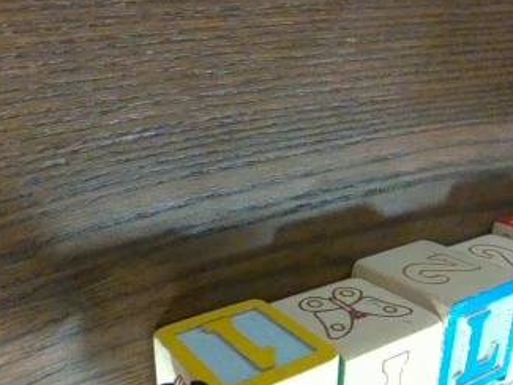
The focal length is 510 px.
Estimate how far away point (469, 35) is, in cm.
13.9
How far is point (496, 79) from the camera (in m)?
0.15
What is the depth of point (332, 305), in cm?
12.5
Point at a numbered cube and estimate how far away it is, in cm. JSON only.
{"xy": [468, 291], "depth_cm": 12.2}
